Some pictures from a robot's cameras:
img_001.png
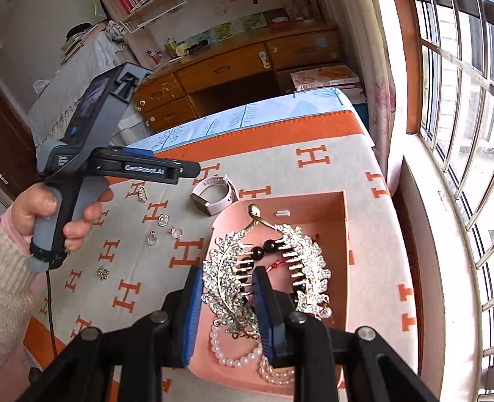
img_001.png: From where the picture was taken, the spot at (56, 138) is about 144.7 centimeters away.
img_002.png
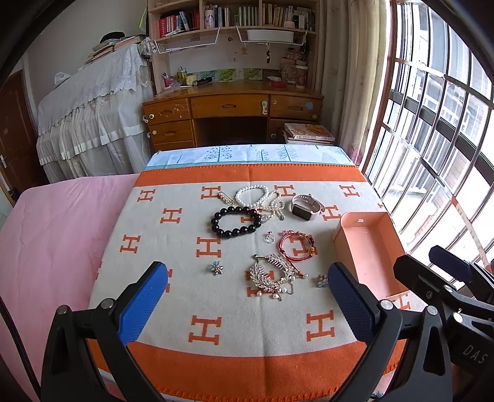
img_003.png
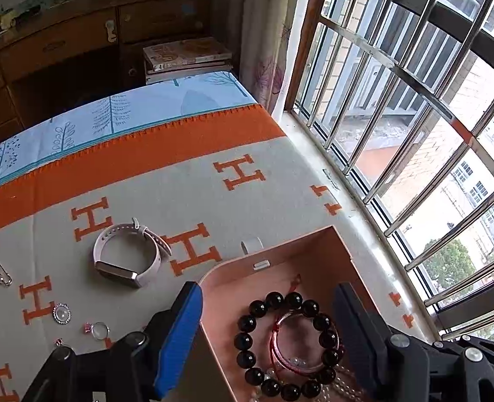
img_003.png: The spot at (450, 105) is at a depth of 41.7 centimeters.
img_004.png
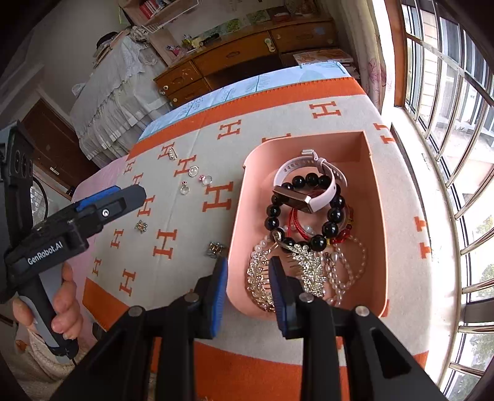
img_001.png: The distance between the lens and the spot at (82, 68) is 111.8 centimeters.
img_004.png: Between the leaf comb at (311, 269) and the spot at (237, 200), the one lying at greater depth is the spot at (237, 200).
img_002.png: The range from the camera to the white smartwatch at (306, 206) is 40.6 centimeters.
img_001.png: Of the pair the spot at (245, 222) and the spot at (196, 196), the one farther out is the spot at (196, 196).
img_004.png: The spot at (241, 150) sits 28.6 centimeters from the camera.
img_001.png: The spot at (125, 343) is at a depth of 6.1 centimeters.
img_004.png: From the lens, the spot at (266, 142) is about 20.0 centimeters away.
